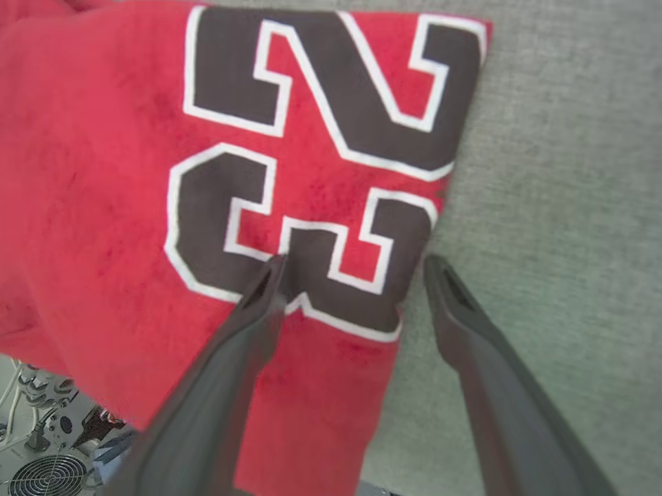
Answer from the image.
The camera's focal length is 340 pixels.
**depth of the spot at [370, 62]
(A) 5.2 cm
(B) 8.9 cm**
(B)

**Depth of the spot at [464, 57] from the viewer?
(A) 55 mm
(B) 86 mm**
(B)

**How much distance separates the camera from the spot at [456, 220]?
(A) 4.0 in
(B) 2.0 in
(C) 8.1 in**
(A)

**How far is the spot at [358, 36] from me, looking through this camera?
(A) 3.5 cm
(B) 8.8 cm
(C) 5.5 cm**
(B)

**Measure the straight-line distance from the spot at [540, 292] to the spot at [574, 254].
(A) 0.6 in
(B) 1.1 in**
(A)

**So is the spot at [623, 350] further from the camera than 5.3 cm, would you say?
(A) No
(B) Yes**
(B)

